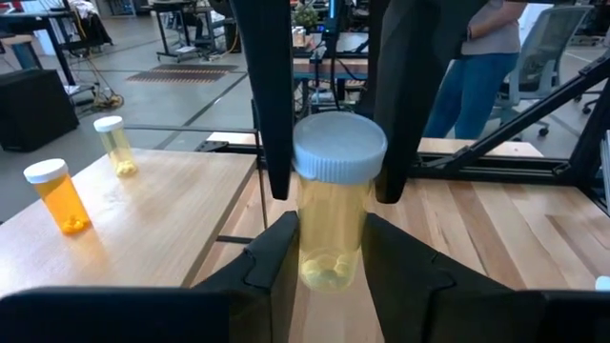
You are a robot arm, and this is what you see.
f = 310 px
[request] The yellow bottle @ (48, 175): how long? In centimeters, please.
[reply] Roughly 6.4cm at its longest.
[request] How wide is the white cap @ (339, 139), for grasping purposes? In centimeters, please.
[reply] About 2.5cm.
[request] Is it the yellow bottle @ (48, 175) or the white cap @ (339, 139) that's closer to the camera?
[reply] Closer: the white cap
